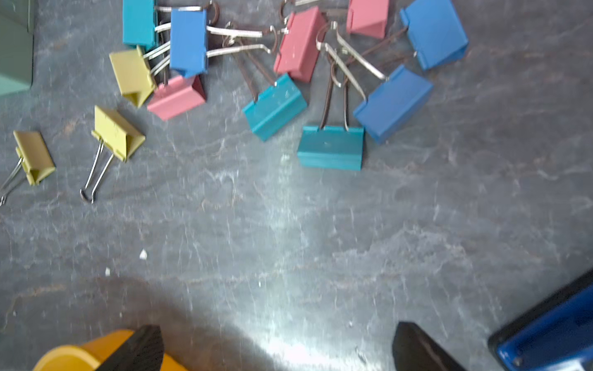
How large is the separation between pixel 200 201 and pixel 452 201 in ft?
0.710

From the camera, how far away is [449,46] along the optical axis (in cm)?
21.7

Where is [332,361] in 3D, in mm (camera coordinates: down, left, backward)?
(135, -28, -233)

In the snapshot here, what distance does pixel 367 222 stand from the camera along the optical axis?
235 mm

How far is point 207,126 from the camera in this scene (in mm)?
270

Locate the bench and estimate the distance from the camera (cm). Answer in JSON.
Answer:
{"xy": [268, 219], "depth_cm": 25.2}

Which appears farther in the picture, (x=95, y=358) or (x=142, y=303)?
(x=142, y=303)

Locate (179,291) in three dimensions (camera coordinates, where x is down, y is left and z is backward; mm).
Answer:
(96, 115, -264)

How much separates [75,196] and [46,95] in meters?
0.127

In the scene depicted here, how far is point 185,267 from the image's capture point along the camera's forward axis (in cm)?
26.4

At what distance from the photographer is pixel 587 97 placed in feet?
0.694

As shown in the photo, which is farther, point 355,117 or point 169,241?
point 169,241

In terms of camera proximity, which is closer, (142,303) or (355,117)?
(355,117)

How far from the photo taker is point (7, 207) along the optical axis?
1.038 feet

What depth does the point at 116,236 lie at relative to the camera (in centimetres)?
28.2

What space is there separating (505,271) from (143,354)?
0.238m

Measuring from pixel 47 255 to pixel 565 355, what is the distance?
1.508 feet

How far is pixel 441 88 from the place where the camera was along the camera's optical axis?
23.1 centimetres
